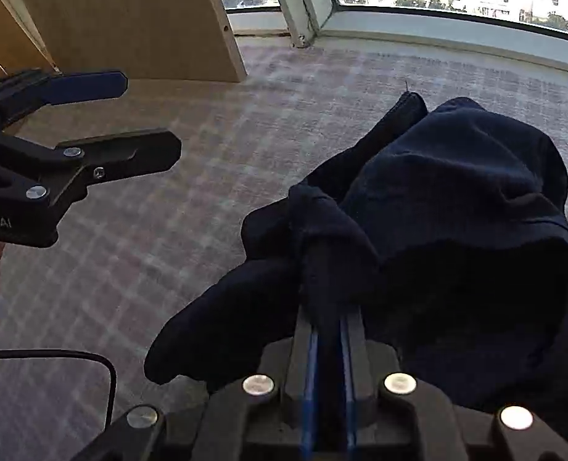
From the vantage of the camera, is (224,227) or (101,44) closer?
(224,227)

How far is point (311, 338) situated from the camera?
10.0cm

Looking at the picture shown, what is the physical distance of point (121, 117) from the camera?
1.637 ft

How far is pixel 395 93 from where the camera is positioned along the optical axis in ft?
1.112

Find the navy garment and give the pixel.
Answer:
(457,219)

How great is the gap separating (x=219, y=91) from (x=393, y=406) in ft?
1.434

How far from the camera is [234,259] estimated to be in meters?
0.307

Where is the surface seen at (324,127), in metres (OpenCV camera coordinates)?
(0.037, -0.097, 0.348)

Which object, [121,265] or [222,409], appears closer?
[222,409]

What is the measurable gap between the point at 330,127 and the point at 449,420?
312 millimetres

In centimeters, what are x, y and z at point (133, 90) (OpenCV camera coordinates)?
(-24.1, -21.4, 53.3)

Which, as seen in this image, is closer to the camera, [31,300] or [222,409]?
[222,409]

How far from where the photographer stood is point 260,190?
33.4cm

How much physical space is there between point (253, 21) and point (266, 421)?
0.535 meters

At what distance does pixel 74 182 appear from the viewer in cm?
12.1

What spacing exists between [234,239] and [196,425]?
24.6 centimetres

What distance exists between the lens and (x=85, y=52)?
56.2 centimetres

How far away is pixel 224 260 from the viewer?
1.016 ft
